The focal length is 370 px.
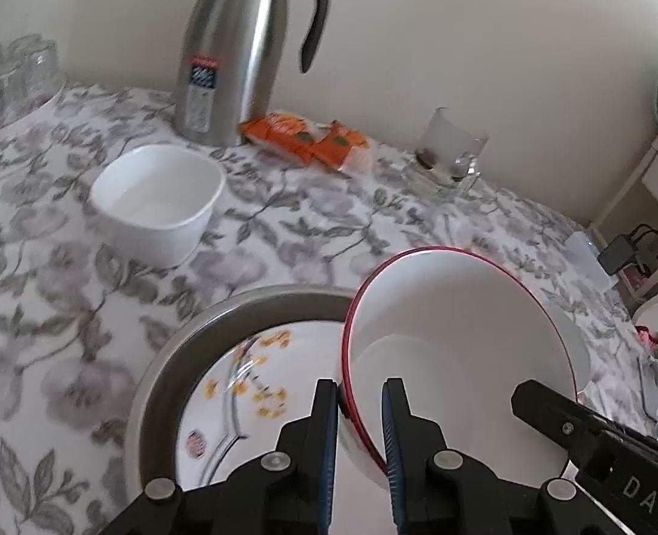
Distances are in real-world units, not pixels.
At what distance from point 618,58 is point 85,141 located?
846mm

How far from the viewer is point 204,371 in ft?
0.641

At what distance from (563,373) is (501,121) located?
0.547 m

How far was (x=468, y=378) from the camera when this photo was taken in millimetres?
178

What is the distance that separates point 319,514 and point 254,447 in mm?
150

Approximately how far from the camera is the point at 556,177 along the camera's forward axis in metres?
0.622

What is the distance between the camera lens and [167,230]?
256 millimetres

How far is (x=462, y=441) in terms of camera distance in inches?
6.28

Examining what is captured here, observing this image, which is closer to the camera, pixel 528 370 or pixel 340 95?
pixel 528 370

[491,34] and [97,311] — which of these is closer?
[97,311]

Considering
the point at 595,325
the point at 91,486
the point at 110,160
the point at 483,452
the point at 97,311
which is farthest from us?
the point at 595,325

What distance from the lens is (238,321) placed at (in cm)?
22.4

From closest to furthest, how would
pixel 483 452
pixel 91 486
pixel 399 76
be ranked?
pixel 483 452
pixel 91 486
pixel 399 76

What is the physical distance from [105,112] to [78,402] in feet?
1.392

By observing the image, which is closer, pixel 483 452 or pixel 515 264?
pixel 483 452

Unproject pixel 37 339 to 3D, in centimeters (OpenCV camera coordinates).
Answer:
(-22.9, 5.0, 22.1)

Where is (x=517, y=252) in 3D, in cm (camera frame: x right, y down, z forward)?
(26.4, -2.4, 47.7)

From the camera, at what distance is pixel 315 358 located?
9.34 inches

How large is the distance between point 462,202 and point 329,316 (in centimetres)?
35.5

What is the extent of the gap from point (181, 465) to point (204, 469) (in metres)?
0.017

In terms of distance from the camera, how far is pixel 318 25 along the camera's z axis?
0.348 m

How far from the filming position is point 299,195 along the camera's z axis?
1.327 feet

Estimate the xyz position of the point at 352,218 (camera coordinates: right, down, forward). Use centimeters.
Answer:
(2.6, -5.4, 41.5)
